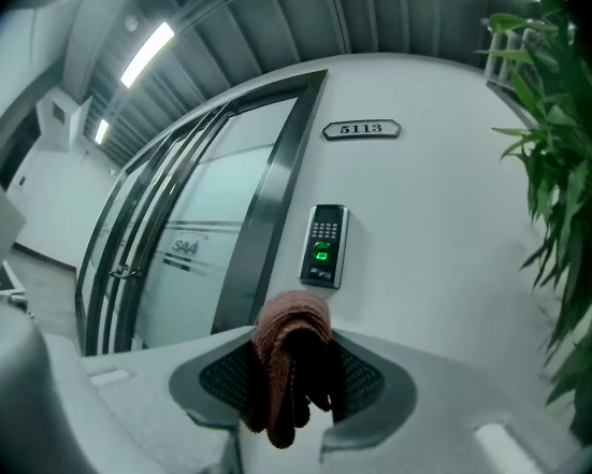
[INFO] camera-to-spot at (356, 225) distance (centimetres): 36.0
[INFO] camera-to-spot at (395, 228) distance (centimetres): 32.6
[INFO] camera-to-spot at (217, 184) distance (centimetres): 71.9
[INFO] camera-to-spot at (350, 152) distance (centimetres): 46.3
[INFO] camera-to-spot at (347, 279) distance (centimetres): 31.7
